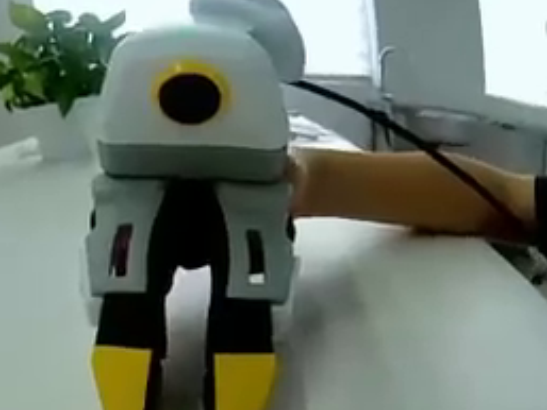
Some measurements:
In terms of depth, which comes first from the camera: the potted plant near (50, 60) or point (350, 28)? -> The potted plant near (50, 60) is in front.
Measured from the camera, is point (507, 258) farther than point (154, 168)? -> Yes.
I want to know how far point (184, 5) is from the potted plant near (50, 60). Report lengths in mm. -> 1554 mm
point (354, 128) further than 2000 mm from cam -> Yes.
